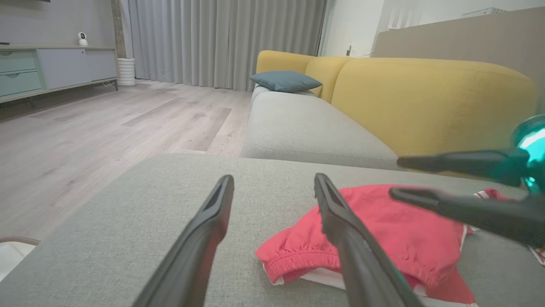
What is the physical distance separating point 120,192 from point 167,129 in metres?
1.393

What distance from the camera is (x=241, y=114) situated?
2246 millimetres

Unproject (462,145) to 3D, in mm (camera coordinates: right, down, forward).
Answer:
(587, -52, 621)

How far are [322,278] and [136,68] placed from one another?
430.8cm

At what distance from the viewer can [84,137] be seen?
129.1 cm

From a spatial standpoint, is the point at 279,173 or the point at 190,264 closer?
the point at 190,264

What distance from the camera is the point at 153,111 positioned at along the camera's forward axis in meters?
1.958

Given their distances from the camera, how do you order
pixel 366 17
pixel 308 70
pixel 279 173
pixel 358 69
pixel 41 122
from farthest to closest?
pixel 308 70, pixel 366 17, pixel 41 122, pixel 358 69, pixel 279 173

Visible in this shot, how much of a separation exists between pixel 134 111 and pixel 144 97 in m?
0.674

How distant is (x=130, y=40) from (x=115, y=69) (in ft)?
3.500

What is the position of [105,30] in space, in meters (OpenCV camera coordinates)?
(-2.211, -1.747, 2.625)

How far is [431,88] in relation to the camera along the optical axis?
68.2 centimetres

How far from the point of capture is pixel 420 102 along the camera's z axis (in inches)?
28.32

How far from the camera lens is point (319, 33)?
3.324m

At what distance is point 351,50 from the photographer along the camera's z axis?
209.0 centimetres

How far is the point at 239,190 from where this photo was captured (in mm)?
364

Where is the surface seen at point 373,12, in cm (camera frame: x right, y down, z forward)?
(85.2, -127.2, 171.3)

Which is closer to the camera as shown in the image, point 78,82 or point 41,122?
point 41,122

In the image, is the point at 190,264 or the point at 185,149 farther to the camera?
the point at 185,149

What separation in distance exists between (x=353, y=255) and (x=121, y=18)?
3.881 m

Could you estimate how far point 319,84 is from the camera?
1.797m

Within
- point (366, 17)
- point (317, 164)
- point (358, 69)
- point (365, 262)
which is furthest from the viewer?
point (366, 17)

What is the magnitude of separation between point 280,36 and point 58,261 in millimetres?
3790
